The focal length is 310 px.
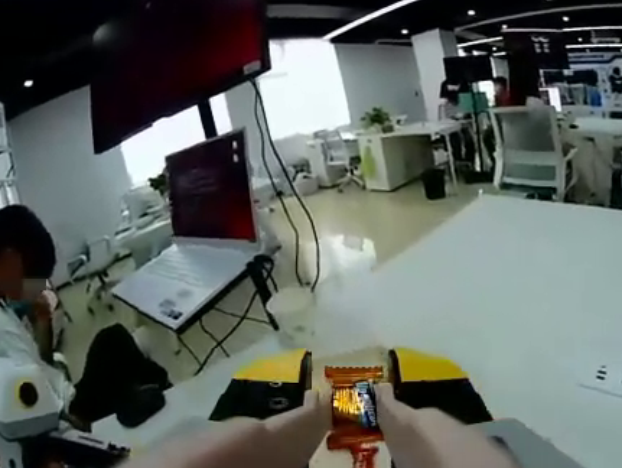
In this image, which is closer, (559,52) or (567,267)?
(567,267)

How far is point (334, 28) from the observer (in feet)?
14.703

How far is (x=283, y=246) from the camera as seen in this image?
2.990 meters

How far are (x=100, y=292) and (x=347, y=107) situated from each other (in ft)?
16.192

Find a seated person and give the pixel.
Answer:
(7, 314)

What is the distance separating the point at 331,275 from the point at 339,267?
113 mm

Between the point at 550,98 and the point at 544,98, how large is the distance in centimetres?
5.4

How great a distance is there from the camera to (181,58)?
432mm

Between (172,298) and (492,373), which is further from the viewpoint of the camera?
(172,298)

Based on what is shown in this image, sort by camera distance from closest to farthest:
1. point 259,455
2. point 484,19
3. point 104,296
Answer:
point 259,455 < point 104,296 < point 484,19

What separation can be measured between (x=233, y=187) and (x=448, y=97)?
13.061 ft

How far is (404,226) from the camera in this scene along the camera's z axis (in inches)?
107.27

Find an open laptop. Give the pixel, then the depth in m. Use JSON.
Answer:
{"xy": [195, 241], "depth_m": 0.726}

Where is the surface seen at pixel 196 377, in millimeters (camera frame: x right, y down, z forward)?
(-199, 245, 454)

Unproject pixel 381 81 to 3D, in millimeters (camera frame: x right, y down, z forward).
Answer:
(1362, -3052, 5444)

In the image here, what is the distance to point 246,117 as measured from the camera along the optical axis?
4488mm

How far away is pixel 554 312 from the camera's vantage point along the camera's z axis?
35.2 centimetres

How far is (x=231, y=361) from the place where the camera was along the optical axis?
0.482 meters

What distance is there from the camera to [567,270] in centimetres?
41.9
